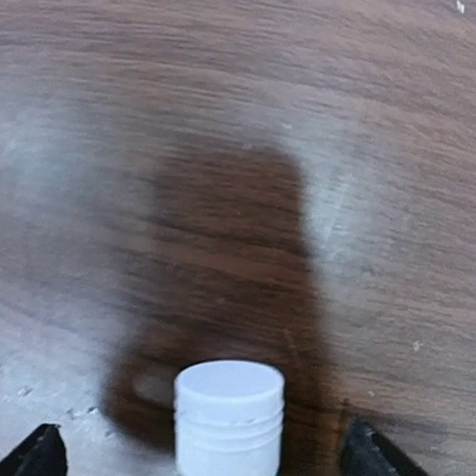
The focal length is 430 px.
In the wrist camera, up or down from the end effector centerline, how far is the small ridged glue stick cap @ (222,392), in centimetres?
Up 2.3 cm.

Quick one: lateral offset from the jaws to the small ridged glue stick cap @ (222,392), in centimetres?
Right 0.4 cm.

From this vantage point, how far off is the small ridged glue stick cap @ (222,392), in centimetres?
8.2 cm.

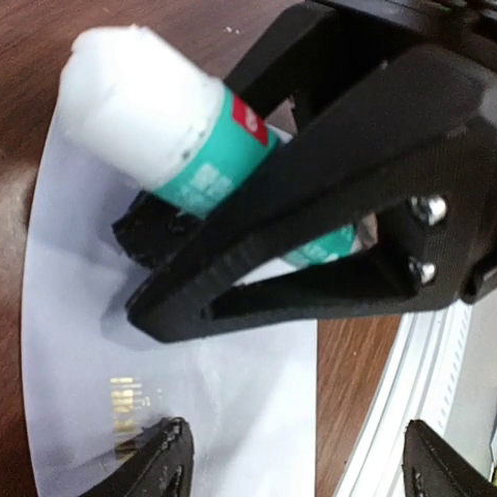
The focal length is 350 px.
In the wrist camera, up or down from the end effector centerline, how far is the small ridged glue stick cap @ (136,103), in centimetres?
Up 8.9 cm.

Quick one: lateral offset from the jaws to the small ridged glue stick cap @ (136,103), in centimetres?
Left 2.2 cm.

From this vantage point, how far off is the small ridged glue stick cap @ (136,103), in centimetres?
4.1 cm.

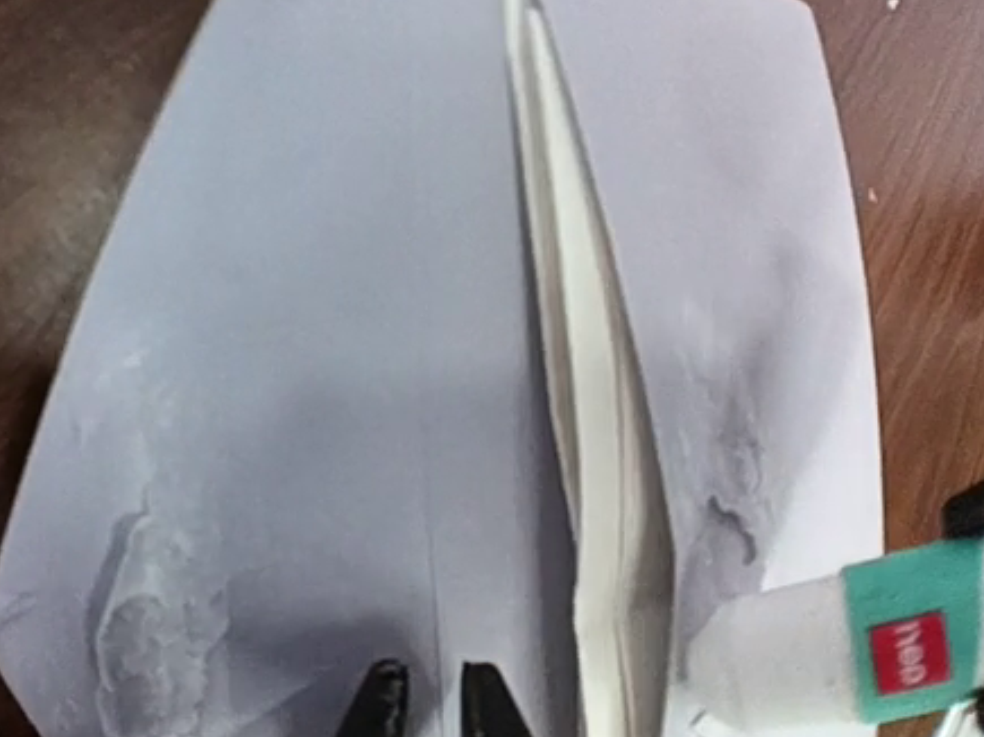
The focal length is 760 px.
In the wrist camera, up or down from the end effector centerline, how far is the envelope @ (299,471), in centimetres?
Up 2.9 cm.

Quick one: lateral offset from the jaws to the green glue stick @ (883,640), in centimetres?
Right 5.5 cm.

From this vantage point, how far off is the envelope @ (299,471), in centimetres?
9.2 cm.

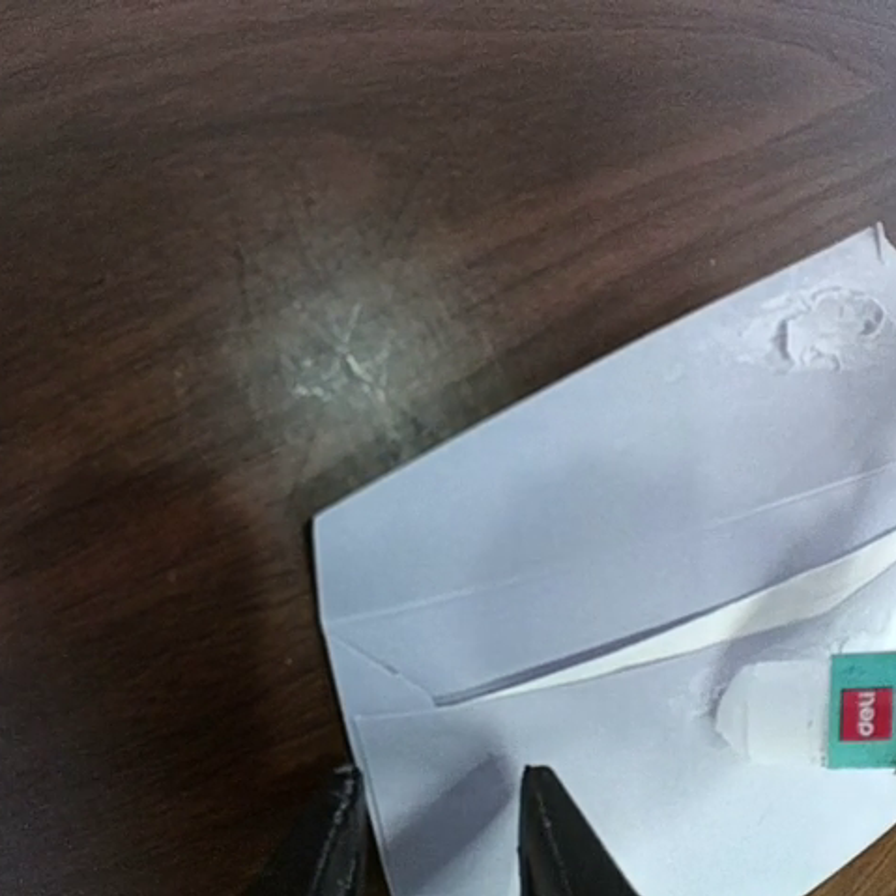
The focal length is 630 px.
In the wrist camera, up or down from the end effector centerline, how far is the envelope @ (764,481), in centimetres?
Up 3.5 cm.

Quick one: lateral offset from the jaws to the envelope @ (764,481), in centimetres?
Right 6.6 cm.

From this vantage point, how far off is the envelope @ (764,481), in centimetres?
11.9 cm.

